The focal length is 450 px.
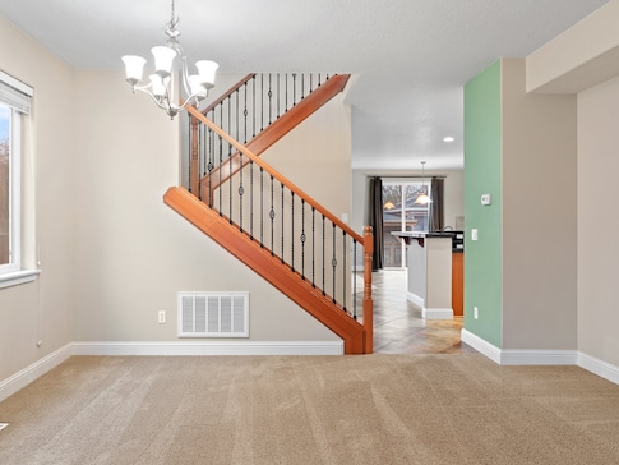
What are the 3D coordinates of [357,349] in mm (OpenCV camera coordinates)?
(456, 1120, 4328)

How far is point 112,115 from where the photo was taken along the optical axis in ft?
13.4

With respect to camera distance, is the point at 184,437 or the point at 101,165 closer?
the point at 184,437

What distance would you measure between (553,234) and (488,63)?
165 cm

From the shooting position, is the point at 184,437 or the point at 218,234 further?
the point at 218,234

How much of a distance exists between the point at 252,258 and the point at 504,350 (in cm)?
242

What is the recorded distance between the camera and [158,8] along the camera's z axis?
116 inches

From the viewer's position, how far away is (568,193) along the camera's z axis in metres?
4.17

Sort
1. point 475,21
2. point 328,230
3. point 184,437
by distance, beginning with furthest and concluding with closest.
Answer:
point 328,230, point 475,21, point 184,437

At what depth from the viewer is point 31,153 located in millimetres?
3381

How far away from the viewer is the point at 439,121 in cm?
653

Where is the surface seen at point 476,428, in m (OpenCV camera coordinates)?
(1.01, 1.19, 2.80)

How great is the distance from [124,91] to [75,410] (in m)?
2.81

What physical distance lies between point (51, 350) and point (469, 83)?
474cm

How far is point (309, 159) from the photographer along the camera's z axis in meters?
5.54

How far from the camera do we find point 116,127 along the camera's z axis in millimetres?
4083

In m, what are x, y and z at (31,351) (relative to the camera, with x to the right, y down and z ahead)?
(-2.21, 0.95, 3.36)

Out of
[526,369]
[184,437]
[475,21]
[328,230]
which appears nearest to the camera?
[184,437]

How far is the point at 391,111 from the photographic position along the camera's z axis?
5871 mm

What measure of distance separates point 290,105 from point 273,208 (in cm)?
154

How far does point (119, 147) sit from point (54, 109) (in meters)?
0.63

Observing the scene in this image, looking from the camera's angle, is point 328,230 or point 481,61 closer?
point 481,61

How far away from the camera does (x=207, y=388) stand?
3.31 metres
